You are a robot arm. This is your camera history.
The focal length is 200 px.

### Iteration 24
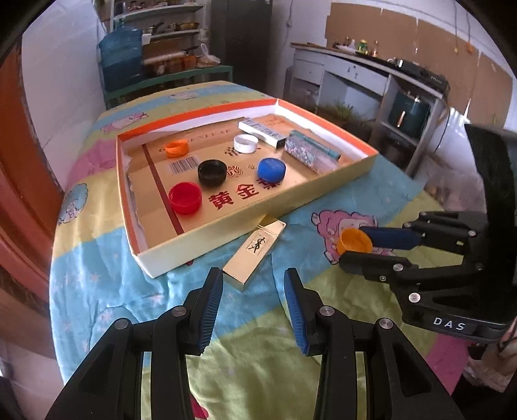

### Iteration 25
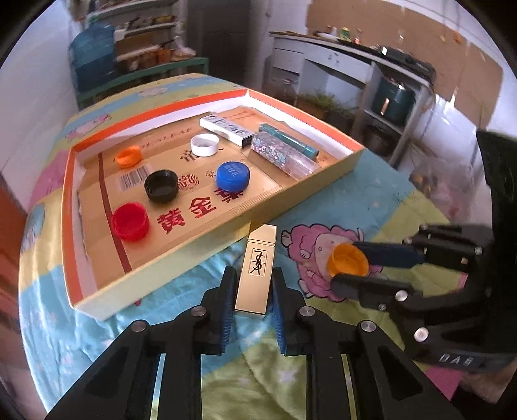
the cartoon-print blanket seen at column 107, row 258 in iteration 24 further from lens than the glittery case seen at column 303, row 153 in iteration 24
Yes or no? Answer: No.
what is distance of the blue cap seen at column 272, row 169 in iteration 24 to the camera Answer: 20.3 cm.
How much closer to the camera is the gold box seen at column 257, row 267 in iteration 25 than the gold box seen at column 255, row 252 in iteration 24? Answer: 2.1 cm.
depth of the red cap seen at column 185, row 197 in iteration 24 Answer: 17.4 cm.
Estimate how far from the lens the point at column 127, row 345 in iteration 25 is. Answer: 5.2 cm.
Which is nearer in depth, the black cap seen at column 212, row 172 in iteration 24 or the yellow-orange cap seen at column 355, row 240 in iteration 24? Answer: The yellow-orange cap.
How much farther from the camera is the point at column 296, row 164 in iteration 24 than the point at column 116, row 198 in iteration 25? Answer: 8.7 cm.
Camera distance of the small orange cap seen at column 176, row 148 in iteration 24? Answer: 21.3 cm.
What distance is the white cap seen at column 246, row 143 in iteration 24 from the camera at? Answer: 24.4 cm.
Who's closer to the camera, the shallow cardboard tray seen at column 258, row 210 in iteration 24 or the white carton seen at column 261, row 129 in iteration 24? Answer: The shallow cardboard tray.
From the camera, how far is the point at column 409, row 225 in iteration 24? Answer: 13.0 cm.
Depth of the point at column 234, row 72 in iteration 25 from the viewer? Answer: 190.2 cm.
